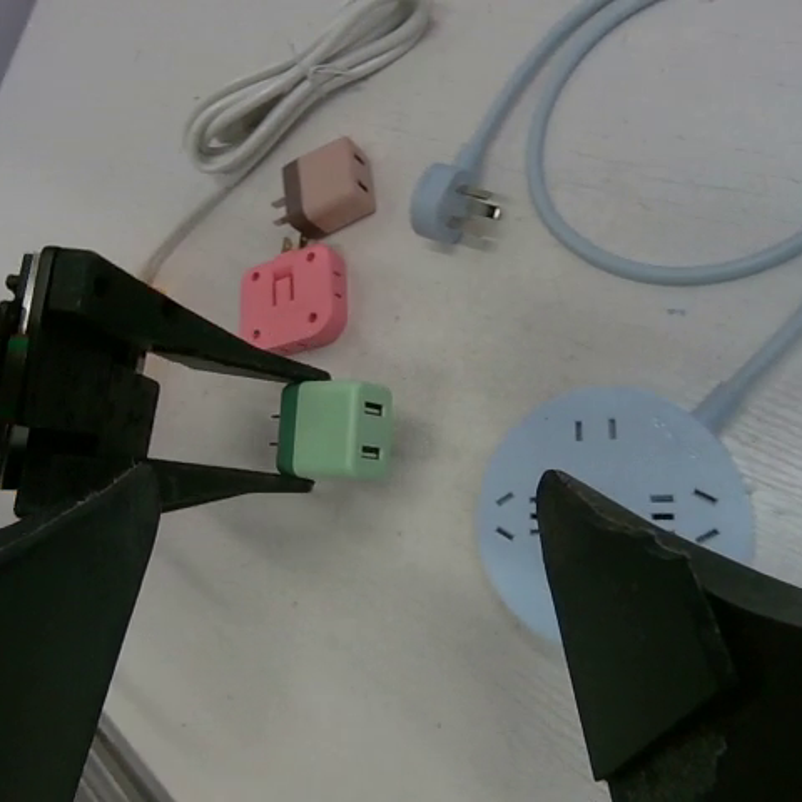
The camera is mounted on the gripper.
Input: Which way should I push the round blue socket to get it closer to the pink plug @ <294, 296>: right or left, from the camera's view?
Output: left
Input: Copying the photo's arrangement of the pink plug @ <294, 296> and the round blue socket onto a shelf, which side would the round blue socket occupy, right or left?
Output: right
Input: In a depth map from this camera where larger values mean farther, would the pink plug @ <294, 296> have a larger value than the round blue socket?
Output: yes
